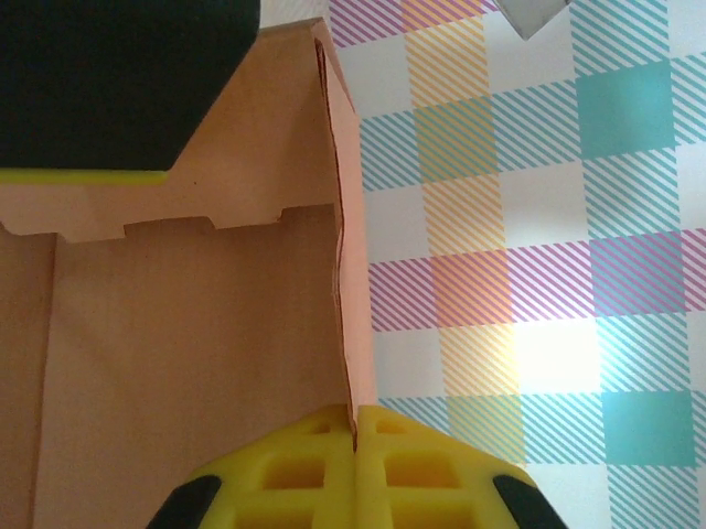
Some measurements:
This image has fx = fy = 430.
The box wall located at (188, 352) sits 0.145 meters from the camera.
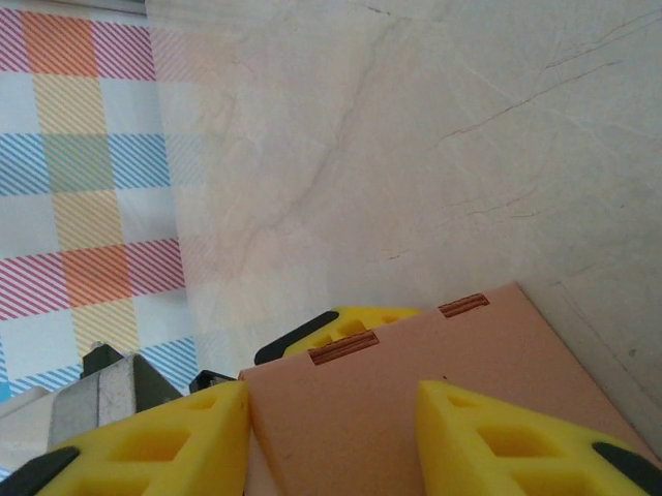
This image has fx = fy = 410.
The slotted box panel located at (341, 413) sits 0.099 meters from the camera.
